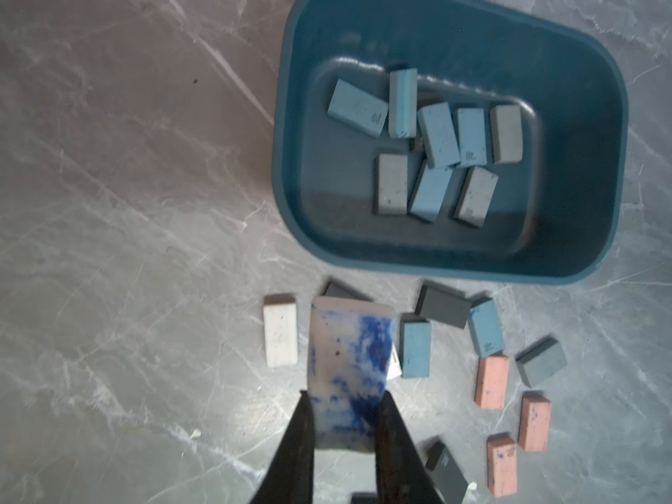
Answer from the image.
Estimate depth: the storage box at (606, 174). 20.1 cm
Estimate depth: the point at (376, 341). 8.3 cm
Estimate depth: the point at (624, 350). 28.4 cm
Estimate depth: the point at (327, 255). 16.3 cm
